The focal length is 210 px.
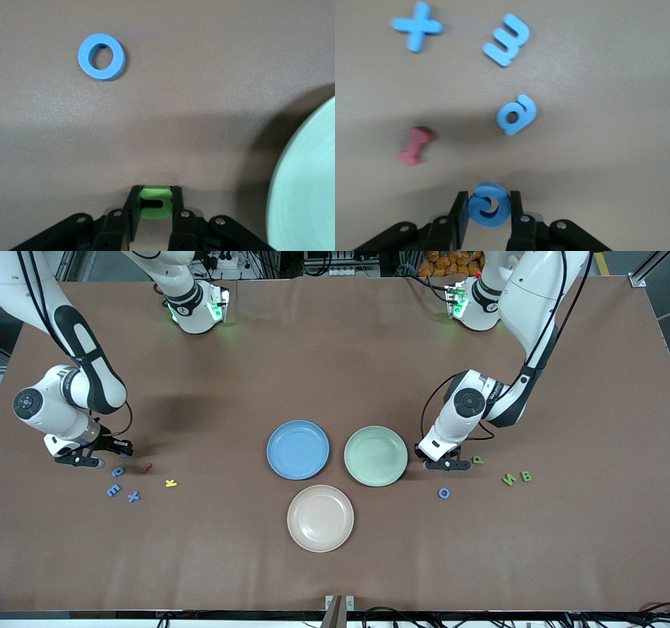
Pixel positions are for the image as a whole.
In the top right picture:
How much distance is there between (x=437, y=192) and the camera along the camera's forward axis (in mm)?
187

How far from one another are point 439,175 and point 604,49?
0.581 ft

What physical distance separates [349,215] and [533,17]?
237 millimetres

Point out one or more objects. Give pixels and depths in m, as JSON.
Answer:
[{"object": "curled blue letter", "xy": [489, 205], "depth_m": 0.150}]

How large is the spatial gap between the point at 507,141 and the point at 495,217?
62 millimetres

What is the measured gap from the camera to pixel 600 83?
0.578 feet

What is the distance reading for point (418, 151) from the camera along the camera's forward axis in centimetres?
17.8

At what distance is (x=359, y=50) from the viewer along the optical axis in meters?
0.172

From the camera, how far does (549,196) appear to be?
0.188 metres

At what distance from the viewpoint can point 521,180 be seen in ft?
0.611

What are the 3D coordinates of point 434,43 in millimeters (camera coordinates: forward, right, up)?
(172, -56, 68)

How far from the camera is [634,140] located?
182mm

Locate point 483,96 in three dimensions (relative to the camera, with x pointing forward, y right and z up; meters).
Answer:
(0.177, -0.016, 0.024)

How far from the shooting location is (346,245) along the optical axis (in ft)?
0.632

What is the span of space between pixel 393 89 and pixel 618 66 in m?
0.191
